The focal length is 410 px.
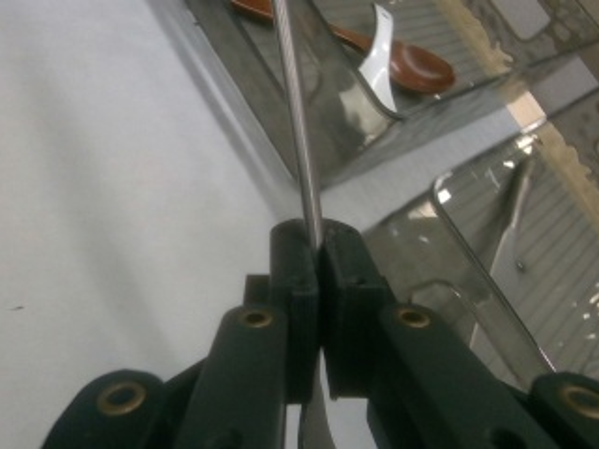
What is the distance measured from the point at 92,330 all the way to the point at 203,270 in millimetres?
52

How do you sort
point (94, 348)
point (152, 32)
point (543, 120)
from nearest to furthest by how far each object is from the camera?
point (94, 348) → point (152, 32) → point (543, 120)

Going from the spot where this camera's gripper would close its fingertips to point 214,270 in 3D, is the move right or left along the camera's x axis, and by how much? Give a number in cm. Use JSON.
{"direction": "left", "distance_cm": 4.2}

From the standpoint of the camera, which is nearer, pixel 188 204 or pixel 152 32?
pixel 188 204

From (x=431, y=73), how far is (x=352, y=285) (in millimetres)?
256

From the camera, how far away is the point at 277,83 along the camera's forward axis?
206 mm

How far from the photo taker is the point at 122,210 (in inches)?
7.06

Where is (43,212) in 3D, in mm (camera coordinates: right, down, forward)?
(-107, -5, 164)

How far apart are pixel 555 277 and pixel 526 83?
0.140 meters

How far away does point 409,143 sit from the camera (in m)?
0.242

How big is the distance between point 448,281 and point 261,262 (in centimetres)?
8.6

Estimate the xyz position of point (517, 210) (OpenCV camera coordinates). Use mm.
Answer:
(159, -10, 307)

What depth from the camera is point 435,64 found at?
0.961ft

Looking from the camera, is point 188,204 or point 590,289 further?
point 590,289

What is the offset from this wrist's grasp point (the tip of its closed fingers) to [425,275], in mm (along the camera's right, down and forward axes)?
(51, 15, 63)

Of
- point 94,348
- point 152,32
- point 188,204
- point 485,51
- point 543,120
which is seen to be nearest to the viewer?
point 94,348

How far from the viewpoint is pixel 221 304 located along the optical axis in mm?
184

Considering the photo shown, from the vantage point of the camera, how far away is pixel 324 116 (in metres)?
0.189

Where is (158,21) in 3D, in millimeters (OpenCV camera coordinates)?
(-81, -116, 227)

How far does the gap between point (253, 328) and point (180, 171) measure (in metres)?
0.149

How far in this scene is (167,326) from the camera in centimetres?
17.0

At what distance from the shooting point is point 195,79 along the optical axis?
0.224 meters

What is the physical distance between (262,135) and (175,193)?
6.4 cm

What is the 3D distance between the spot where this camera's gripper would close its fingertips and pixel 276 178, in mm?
116

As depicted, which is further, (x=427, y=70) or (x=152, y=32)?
(x=427, y=70)

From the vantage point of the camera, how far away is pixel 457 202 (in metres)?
0.281

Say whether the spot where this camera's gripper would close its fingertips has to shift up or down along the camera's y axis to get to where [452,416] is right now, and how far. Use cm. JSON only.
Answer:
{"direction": "down", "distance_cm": 1.7}
